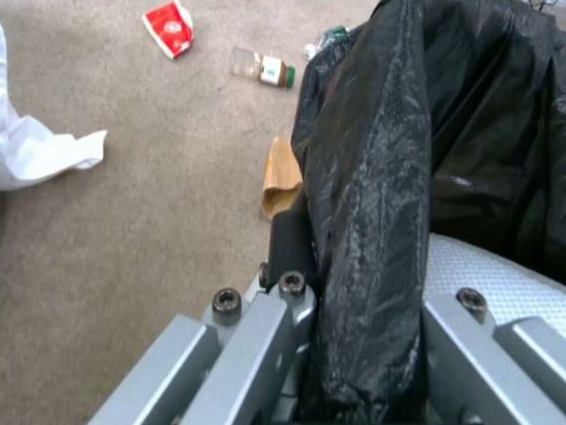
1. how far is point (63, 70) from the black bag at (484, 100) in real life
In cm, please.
85.2 cm
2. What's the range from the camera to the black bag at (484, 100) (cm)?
16.5 cm
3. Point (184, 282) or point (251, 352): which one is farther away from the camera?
Point (184, 282)
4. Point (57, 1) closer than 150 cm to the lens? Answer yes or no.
Yes
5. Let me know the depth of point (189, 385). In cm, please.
7.9 cm
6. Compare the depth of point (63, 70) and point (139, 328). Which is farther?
Point (63, 70)
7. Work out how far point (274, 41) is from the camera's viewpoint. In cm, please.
100.1 cm
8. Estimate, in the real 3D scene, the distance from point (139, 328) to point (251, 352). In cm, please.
46.7 cm
